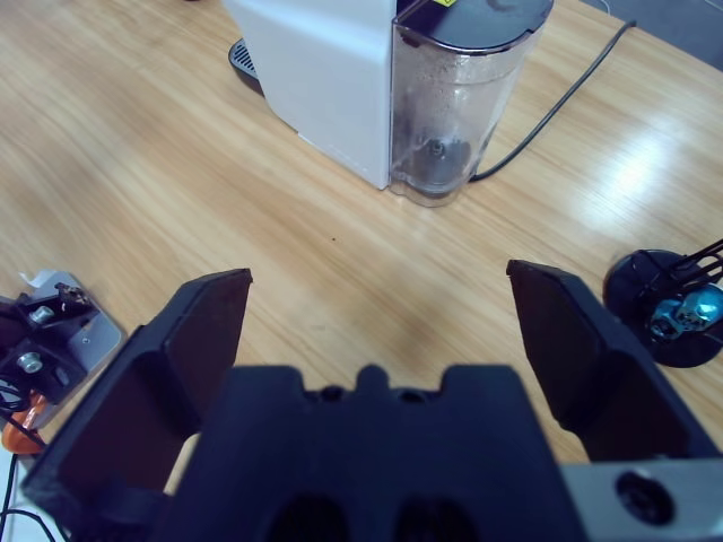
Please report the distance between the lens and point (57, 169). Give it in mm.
379 mm.
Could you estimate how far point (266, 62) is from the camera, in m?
0.317 m.
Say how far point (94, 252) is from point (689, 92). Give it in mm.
706 mm.
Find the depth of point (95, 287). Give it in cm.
32.8 cm.
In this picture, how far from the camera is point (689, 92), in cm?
39.4 cm.
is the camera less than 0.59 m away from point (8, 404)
Yes.
